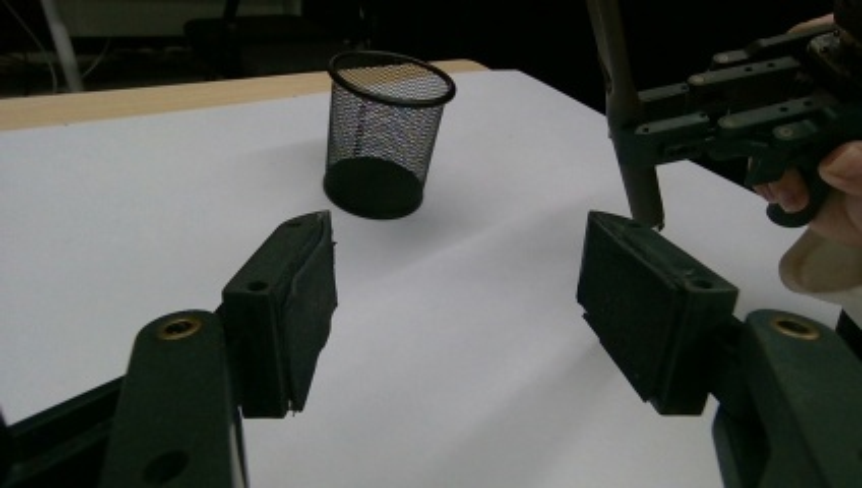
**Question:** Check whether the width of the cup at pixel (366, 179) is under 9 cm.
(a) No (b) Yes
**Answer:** b

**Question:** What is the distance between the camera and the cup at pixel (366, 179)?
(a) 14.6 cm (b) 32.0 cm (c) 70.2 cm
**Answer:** b

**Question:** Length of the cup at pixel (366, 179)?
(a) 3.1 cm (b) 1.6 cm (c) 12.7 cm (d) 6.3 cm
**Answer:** c

